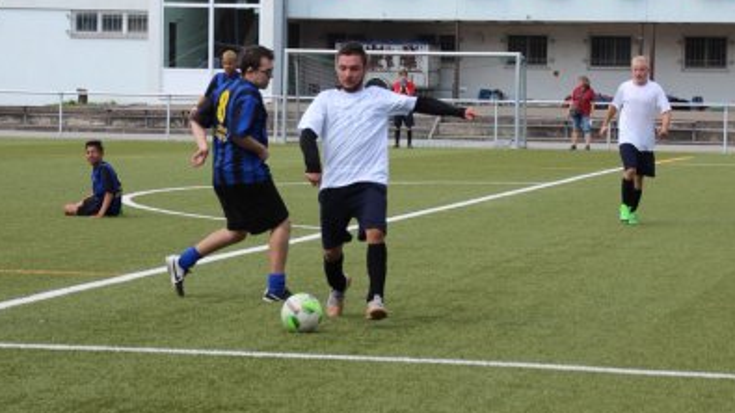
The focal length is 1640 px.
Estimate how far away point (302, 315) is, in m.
9.828
